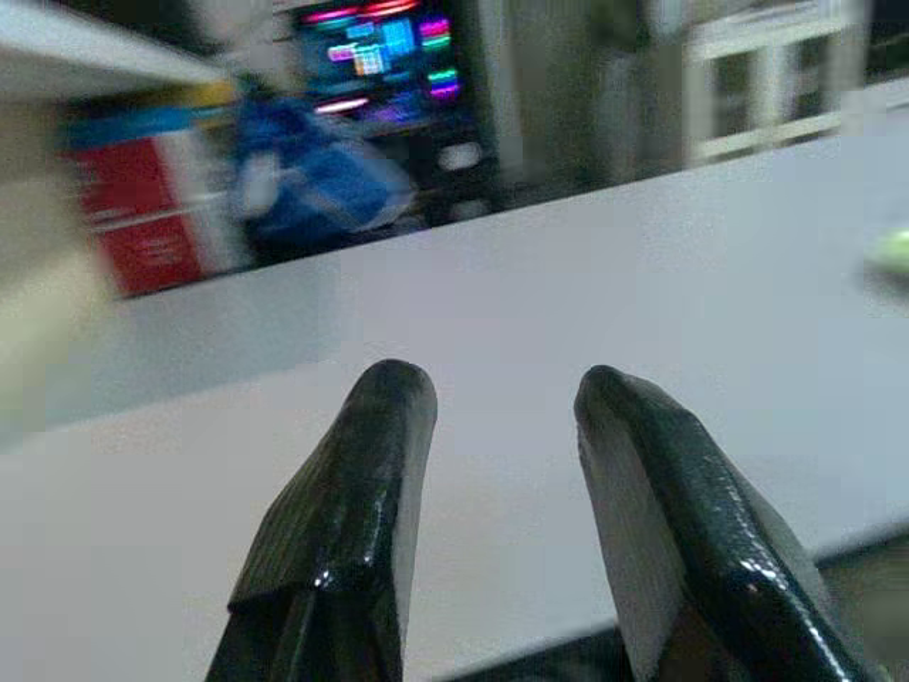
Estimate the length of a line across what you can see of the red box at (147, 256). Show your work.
True size: about 12.0 cm
Opposite edges: (111, 265), (194, 245)
Size in the image = sqrt((194 - 111)^2 + (265 - 245)^2) = 85 px
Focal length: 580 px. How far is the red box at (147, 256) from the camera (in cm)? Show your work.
Distance from the camera = focal length * true size / size in the image = 580 * 12.0 / 85 = 81.9 cm
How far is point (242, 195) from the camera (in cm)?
84.1
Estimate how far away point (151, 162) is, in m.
0.791
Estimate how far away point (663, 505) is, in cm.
6.5
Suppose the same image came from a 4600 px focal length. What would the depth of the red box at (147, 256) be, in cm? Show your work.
Distance from the camera = focal length * true size / size in the image = 4600 * 12.0 / 85 = 649.4 cm
